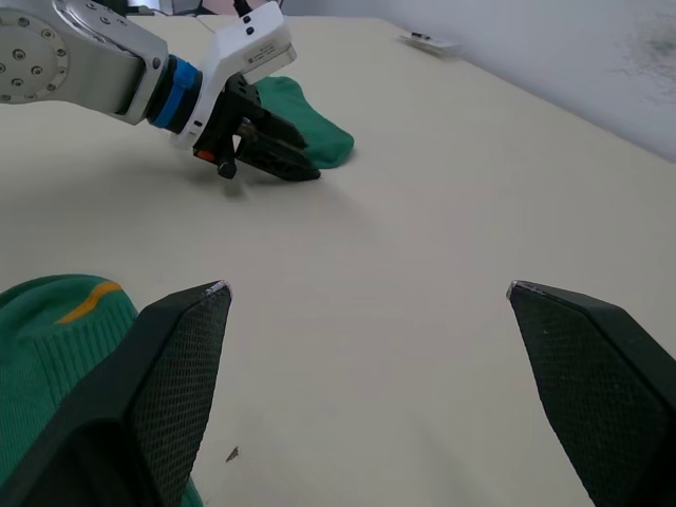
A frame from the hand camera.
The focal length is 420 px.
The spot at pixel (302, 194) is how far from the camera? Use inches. 14.3
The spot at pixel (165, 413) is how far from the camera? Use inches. 2.5
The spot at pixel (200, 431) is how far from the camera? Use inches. 3.2
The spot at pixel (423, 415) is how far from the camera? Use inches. 8.5
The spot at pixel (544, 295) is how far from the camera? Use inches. 3.5
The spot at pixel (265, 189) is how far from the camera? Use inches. 14.2
